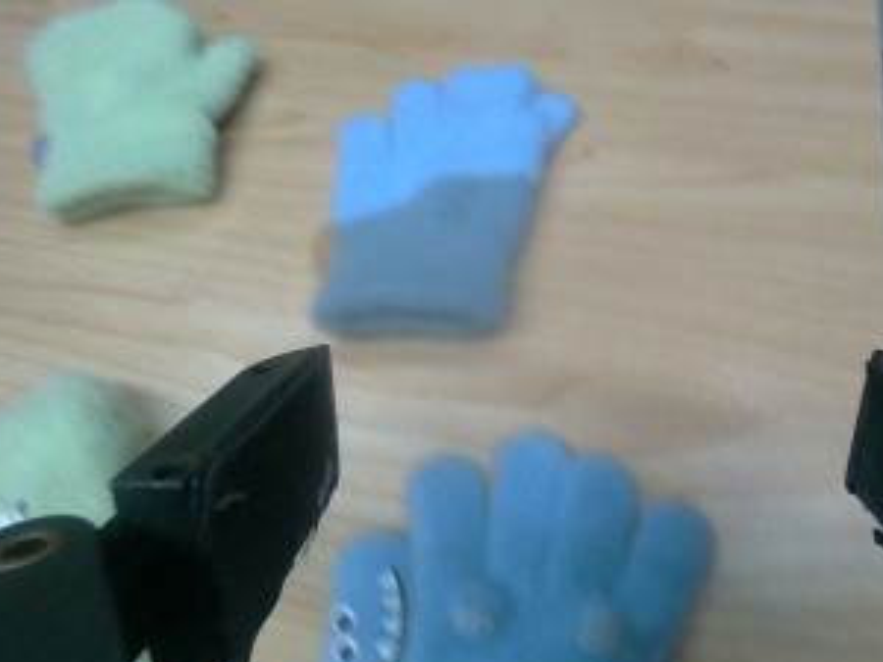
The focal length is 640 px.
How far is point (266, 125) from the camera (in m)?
0.258
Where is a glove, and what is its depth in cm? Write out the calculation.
Position in the image: (519, 607)
Edge pixels: (337, 570), (704, 570)
Span in the image = 704 - 337 = 367 px
Real span ≈ 8.8 cm
Distance from the camera = focal length × real span / span in the image = 640 × 8.8 / 367 = 15.3 cm
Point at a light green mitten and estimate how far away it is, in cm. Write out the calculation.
Position in the image: (136, 83)
Edge pixels: (40, 114), (233, 101)
Span in the image = √((233 - 40)² + (114 - 101)²) = 193 px
Real span ≈ 7.1 cm
Distance from the camera = focal length × real span / span in the image = 640 × 7.1 / 193 = 23.5 cm
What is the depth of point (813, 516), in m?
0.163
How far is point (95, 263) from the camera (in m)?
0.222
